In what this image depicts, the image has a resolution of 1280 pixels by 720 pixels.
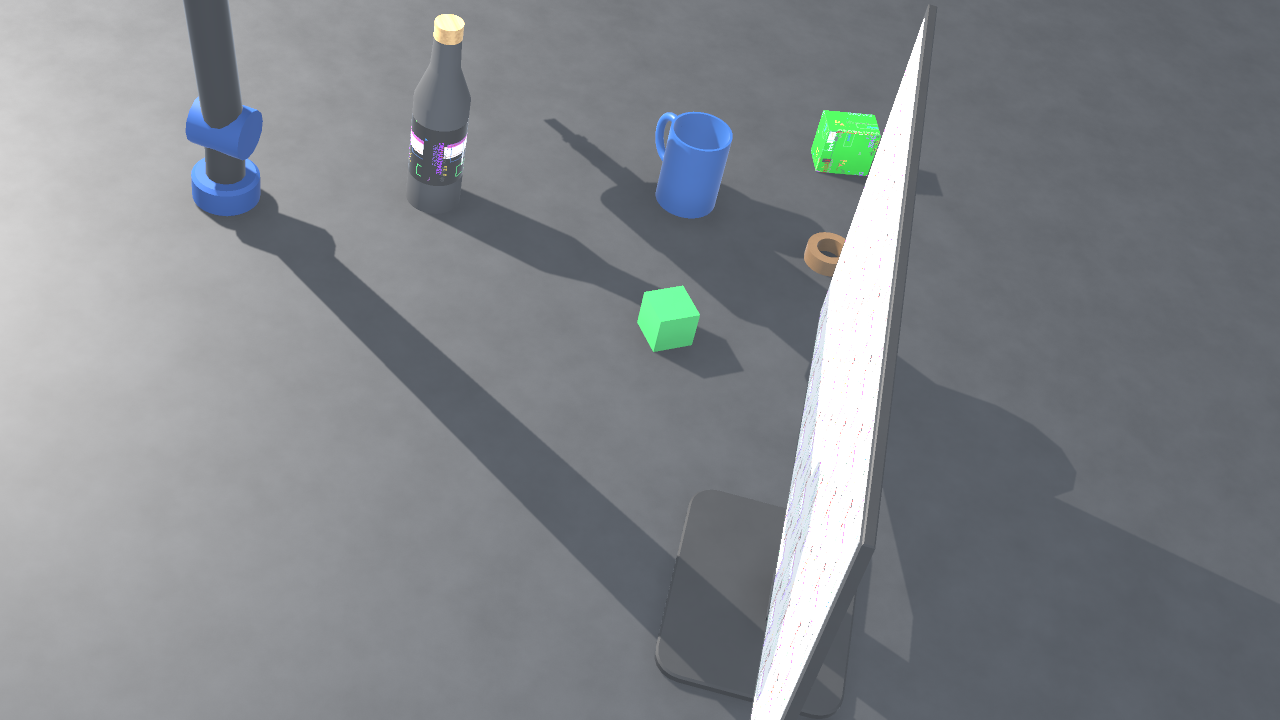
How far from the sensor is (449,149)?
1655 mm

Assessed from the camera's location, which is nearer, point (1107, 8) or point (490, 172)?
point (490, 172)

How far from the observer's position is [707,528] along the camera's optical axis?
4.789 ft

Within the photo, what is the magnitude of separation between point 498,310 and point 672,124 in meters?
0.302

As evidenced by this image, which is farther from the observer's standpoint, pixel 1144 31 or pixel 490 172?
pixel 1144 31

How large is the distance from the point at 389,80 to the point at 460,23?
12.47 inches

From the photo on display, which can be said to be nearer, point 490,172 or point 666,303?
point 666,303

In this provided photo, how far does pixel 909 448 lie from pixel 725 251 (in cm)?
32.4

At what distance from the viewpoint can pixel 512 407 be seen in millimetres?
1537

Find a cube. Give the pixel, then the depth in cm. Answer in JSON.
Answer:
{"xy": [668, 318], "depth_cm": 159.7}

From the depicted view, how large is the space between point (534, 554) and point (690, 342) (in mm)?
330

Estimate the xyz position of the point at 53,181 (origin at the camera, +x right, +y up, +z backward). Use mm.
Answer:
(-623, 190, -1649)

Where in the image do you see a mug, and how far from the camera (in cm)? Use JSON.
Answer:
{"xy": [691, 162], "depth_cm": 172.6}

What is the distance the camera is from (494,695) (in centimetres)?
130.9

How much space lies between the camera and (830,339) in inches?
54.26

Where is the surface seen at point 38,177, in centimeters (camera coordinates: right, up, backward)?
(-63.9, 19.4, -164.9)

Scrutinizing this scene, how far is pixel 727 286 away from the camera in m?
1.714

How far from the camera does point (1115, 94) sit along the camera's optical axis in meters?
2.117

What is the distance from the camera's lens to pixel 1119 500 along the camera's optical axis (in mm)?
1589
